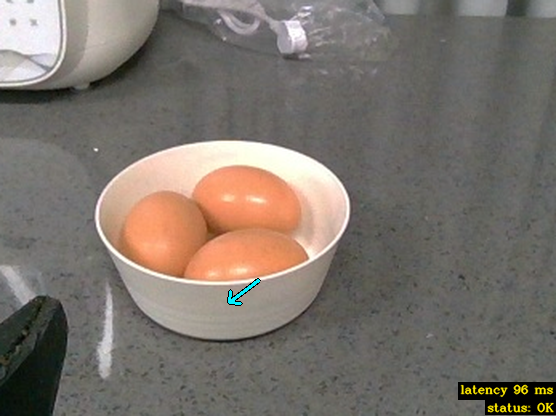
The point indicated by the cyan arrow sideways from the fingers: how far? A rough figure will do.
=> For the point indicated by the cyan arrow: 2 centimeters left.
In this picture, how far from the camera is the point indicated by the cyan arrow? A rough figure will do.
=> The camera is 27 centimeters from the point indicated by the cyan arrow.
